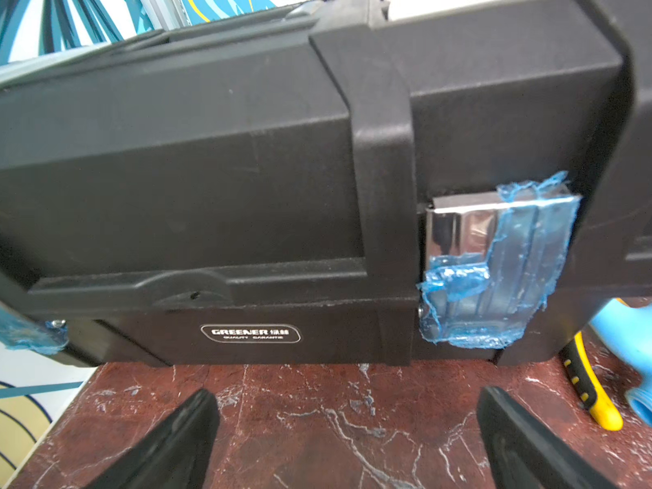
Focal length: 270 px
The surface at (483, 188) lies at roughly 8.4 centimetres from the camera.
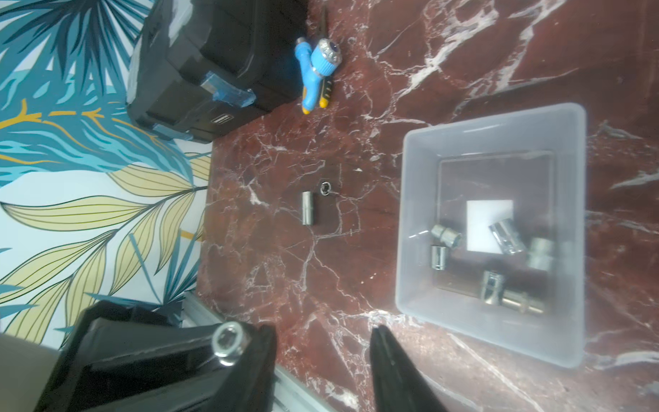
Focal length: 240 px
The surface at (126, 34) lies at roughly 52.7 centimetres from the camera.
